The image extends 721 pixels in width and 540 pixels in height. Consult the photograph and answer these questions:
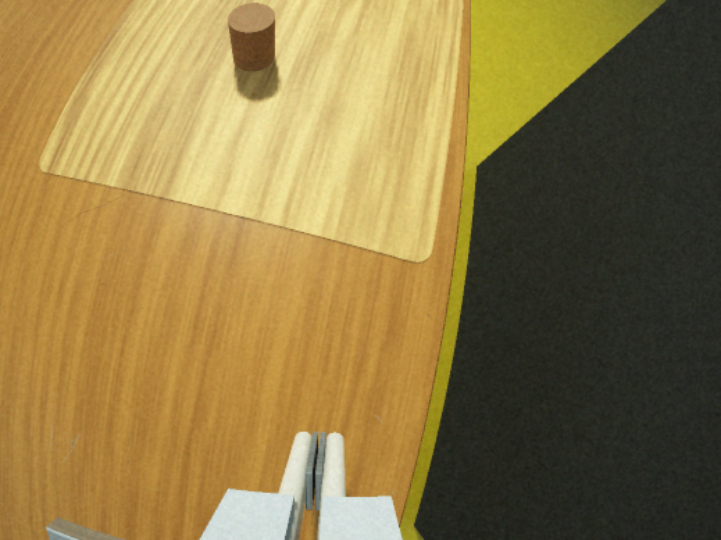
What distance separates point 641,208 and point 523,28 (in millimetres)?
1283

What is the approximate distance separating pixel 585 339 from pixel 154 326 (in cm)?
57.1

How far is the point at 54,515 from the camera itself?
153 millimetres

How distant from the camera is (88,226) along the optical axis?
0.632 feet

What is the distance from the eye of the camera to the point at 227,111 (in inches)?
8.73

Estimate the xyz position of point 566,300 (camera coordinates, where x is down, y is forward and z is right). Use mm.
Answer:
(49, 579, 353)

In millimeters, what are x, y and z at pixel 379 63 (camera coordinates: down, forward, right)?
(-153, 251, 16)

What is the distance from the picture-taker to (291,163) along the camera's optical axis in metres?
0.22

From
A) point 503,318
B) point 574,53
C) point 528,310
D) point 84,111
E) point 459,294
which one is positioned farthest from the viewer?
point 574,53

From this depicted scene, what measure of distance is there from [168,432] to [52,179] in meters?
0.19

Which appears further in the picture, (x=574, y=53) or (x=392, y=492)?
(x=574, y=53)

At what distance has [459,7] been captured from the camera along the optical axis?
281 mm

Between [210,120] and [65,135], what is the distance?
0.365 ft

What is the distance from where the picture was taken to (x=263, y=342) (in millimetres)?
204

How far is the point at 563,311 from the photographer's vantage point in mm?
580

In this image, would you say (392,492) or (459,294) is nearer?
(392,492)

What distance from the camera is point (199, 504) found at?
17.9 cm
